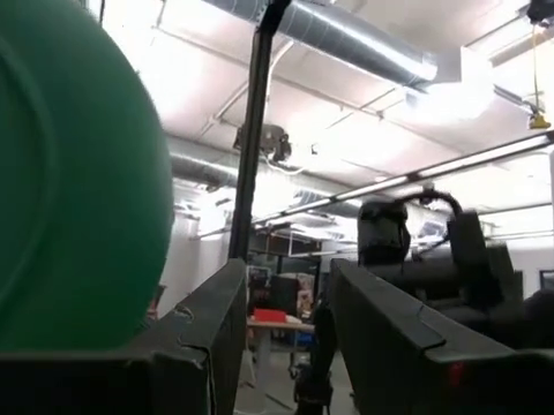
Distance from camera to the spot at pixel 373,398: does it exceed 0.04 m? Reply YES or NO.
YES

Work out which of the spot at pixel 268,189 and the spot at pixel 171,65 is closer to the camera.
the spot at pixel 171,65

So how far away from us is the spot at pixel 237,90 in this picture?
3.85 m

camera to the spot at pixel 147,62 distance pls
3.51 m

Along the viewing direction, how far away is the spot at pixel 156,58?
3.44 m

How far is the spot at pixel 233,288 from me, looking through this camera?
0.08 m

What's the straight distance from the spot at pixel 233,288 over to the spot at pixel 147,62?
3.90 m

